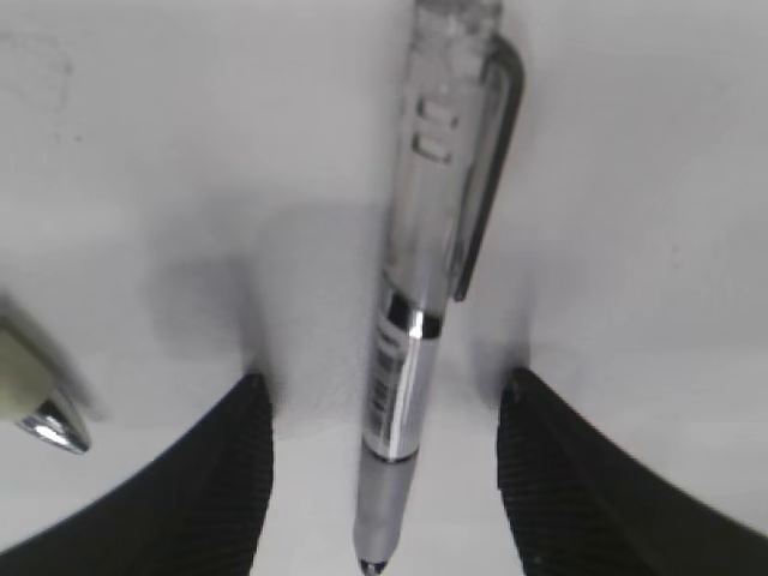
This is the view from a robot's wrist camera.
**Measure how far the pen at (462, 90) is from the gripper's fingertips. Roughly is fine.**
0.07 m in a straight line.

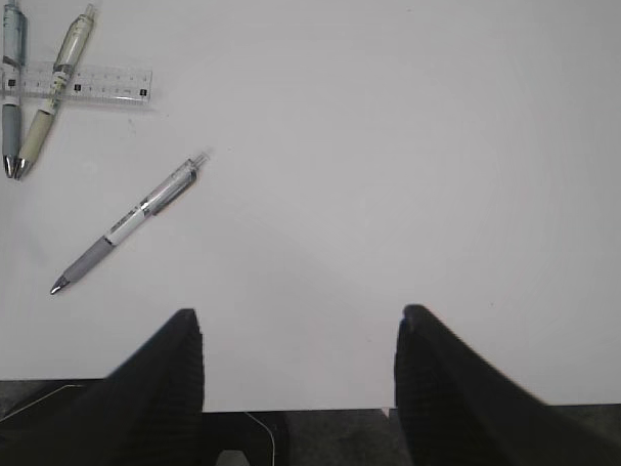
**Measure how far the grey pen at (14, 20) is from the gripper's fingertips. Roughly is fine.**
0.39 m in a straight line.

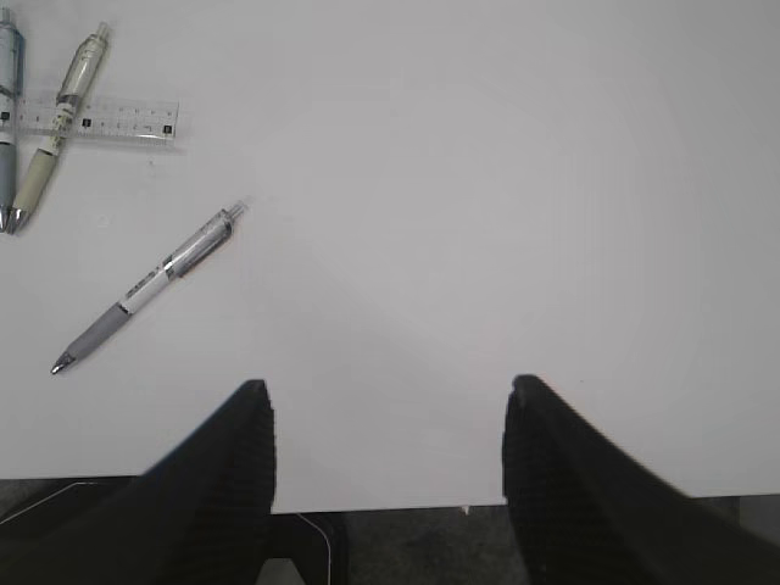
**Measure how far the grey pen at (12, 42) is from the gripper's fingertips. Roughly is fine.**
0.40 m in a straight line.

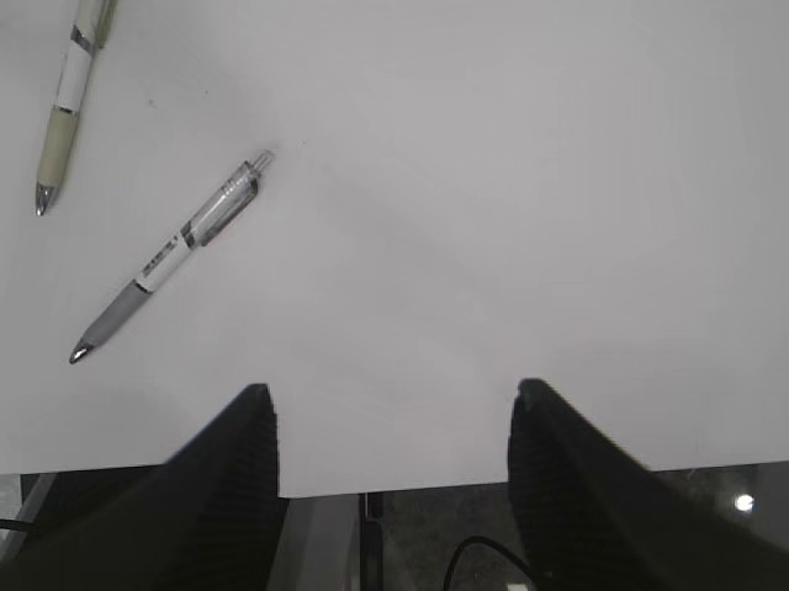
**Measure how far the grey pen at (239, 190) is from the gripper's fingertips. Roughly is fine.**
0.22 m in a straight line.

